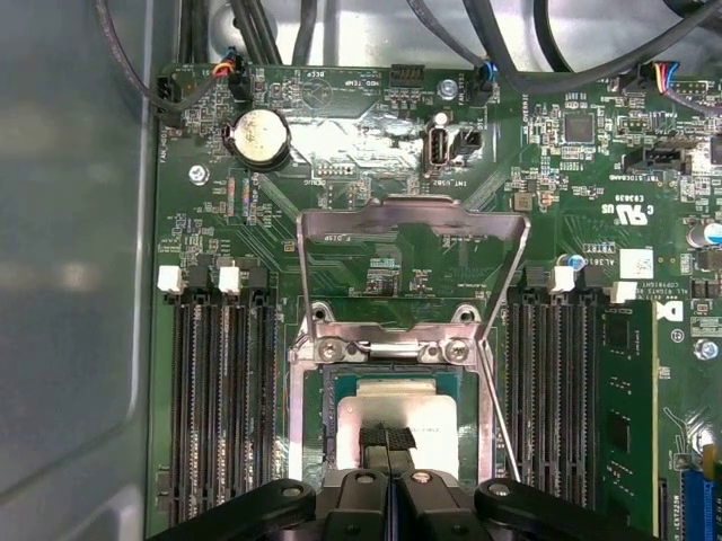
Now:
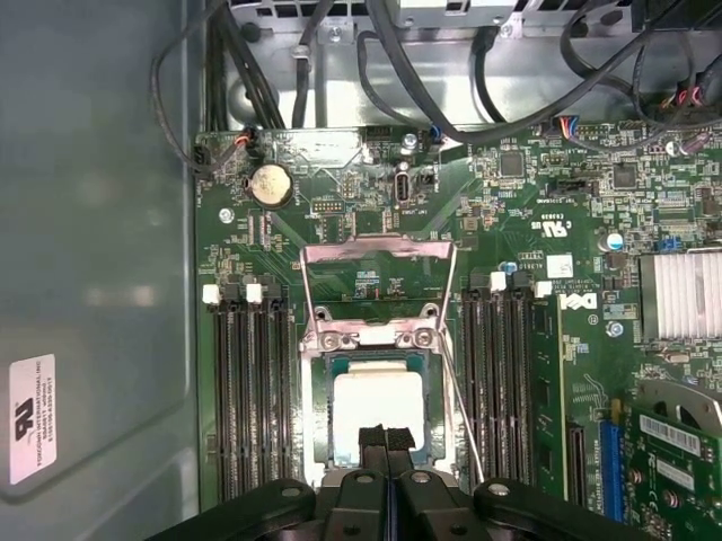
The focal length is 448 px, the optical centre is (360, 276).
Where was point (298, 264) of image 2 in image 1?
[292, 243]
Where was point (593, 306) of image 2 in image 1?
[679, 317]
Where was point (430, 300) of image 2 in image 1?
[466, 300]
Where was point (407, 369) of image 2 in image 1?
[437, 391]
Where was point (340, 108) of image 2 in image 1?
[355, 47]
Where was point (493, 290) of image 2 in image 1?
[555, 290]
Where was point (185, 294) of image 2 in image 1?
[136, 278]
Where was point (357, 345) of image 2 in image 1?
[366, 356]
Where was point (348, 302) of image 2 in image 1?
[356, 299]
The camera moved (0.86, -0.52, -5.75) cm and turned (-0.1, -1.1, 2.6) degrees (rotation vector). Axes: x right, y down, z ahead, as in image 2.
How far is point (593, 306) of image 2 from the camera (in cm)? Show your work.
Match in image 1: (679, 317)
Lens distortion: small
Corrected for the turn = (679, 317) rotated by (0.1, 1.1, -2.6) degrees = (694, 302)
Disparity in x = 694 - 593 = 101 px
Pixels from centre = 694 - 360 = 334 px
Depth = (focal length × move right - pixels from centre × move ahead) / disparity = (448 × 0.86 - 334 × (-5.75)) / 101 = (385.28 - (-1920.5)) / 101 = 2305.78 / 101 = 22.8 cm
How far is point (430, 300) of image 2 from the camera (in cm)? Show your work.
Match in image 1: (466, 300)
Lens distortion: small
Corrected for the turn = (466, 300) rotated by (0.1, 1.1, -2.6) degrees = (476, 294)
Disparity in x = 476 - 430 = 46 px
Pixels from centre = 476 - 360 = 116 px
Depth = (focal length × move right - pixels from centre × move ahead) / disparity = (448 × 0.86 - 116 × (-5.75)) / 46 = (385.28 - (-667)) / 46 = 1052.28 / 46 = 22.9 cm
